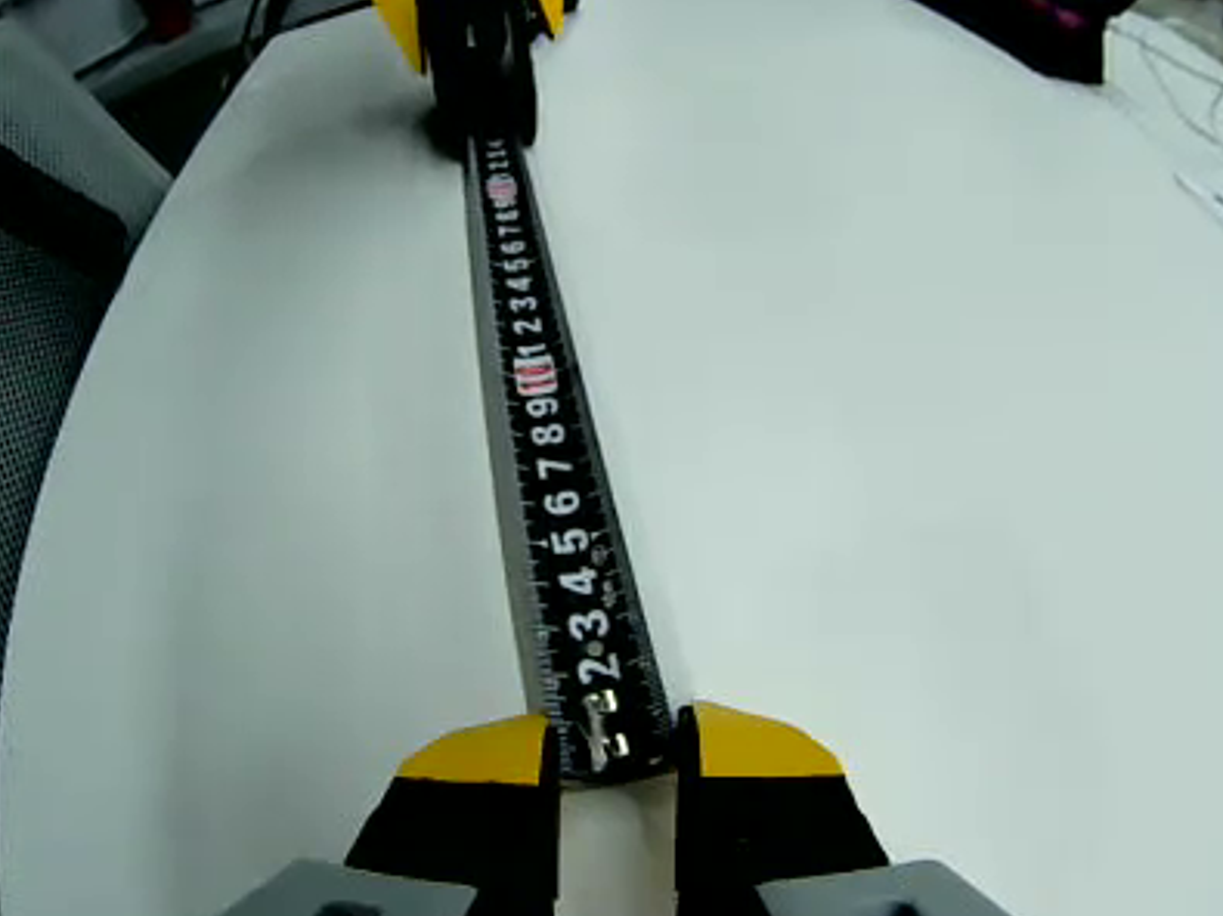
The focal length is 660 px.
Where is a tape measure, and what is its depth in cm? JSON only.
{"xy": [583, 623], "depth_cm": 13.0}
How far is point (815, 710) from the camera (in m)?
0.126
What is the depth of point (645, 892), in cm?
10.1
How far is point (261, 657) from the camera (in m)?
0.136
